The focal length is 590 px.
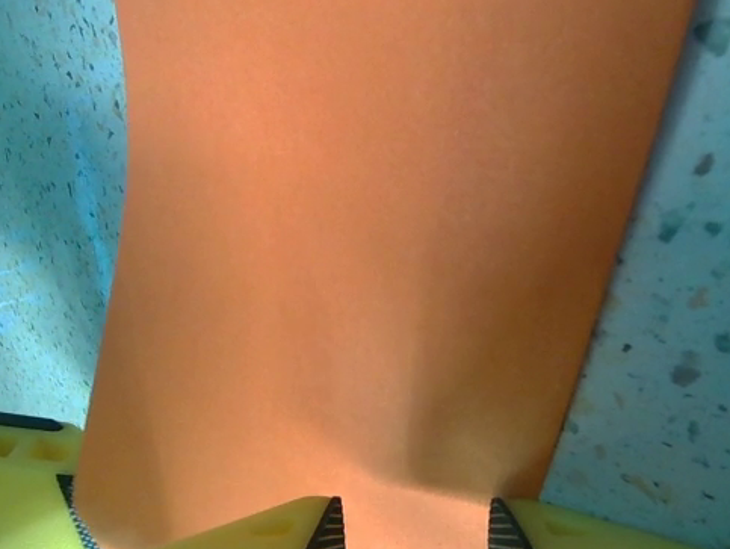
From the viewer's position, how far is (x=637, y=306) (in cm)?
6.5

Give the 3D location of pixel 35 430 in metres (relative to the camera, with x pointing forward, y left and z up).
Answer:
(0.166, 0.090, -0.043)

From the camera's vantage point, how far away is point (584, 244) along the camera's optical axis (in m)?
0.067

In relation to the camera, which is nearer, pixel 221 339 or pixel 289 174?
pixel 289 174

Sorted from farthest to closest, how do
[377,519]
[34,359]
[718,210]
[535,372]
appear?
[34,359]
[377,519]
[535,372]
[718,210]

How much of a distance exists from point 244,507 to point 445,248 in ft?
0.287

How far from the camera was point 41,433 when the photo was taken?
165mm

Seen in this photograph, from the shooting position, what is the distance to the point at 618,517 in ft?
0.244

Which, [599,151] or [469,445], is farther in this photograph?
[469,445]

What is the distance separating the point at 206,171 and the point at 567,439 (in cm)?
7.6

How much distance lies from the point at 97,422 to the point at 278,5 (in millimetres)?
113

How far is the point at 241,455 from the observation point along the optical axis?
0.424 feet

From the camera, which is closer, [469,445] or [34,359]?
[469,445]

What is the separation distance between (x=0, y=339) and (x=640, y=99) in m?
0.325

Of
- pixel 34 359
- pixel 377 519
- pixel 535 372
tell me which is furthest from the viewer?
pixel 34 359

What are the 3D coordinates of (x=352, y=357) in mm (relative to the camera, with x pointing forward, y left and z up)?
(98, 2, -14)

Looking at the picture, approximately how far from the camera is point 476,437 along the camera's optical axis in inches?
3.37

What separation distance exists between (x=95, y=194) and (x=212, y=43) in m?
0.081

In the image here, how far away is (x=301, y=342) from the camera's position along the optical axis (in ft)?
0.349

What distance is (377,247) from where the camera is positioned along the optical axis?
87 millimetres

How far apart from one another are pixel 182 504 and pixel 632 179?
132 millimetres

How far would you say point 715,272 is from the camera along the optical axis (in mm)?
58

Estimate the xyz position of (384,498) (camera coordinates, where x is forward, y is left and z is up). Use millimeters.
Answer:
(103, -4, -40)
